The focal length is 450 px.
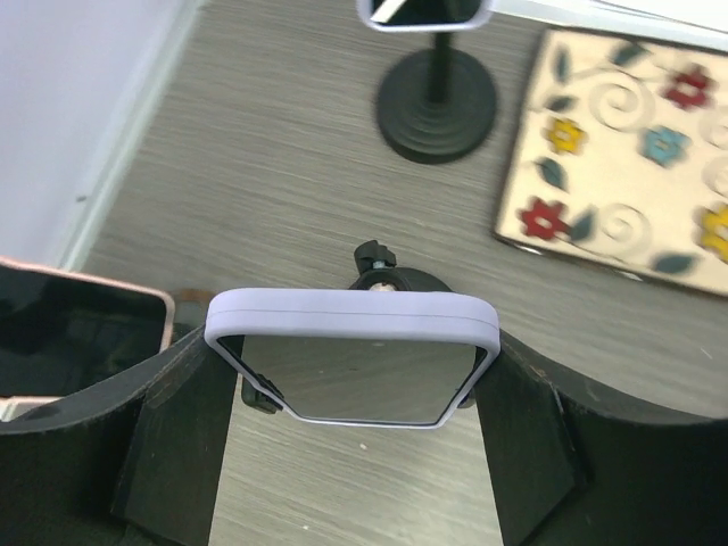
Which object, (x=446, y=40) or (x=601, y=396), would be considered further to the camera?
(x=446, y=40)

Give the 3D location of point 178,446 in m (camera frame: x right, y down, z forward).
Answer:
(-0.039, 0.036, 0.094)

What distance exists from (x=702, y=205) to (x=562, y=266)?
0.12m

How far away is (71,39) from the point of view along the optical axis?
15.83 inches

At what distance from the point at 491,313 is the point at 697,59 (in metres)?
0.41

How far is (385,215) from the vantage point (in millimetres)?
385

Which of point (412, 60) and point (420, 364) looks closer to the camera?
point (420, 364)

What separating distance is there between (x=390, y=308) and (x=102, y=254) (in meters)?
0.38

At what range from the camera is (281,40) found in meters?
0.44

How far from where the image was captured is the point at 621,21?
1.360 ft

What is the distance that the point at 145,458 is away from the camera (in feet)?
0.26

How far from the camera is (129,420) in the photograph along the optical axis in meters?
0.07

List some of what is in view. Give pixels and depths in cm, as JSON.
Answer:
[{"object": "black phone stand", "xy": [379, 276], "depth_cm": 34.6}]

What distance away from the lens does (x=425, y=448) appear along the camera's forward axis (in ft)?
1.11

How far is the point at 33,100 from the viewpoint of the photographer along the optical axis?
0.39 metres

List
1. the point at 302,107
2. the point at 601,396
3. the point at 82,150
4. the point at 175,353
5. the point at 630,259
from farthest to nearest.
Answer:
the point at 82,150 → the point at 302,107 → the point at 630,259 → the point at 175,353 → the point at 601,396

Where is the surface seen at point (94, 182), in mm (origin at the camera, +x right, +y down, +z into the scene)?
(-284, -98, 466)

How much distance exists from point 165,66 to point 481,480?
49.7 cm
